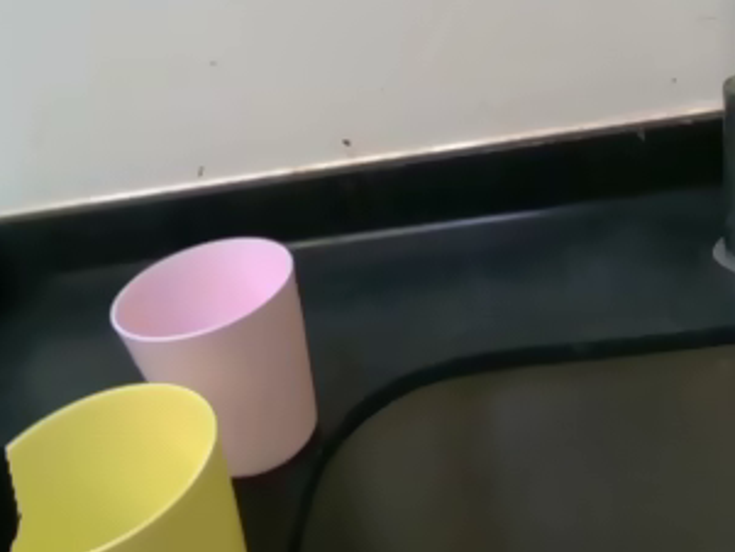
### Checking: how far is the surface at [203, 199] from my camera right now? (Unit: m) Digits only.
0.526

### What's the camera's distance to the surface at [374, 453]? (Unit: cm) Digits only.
37.9

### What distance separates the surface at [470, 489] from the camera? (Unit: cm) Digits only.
41.2

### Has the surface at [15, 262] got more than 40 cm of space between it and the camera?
Yes.

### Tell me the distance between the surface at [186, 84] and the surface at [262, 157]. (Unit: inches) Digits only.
2.6

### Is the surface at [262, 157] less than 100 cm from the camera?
Yes.

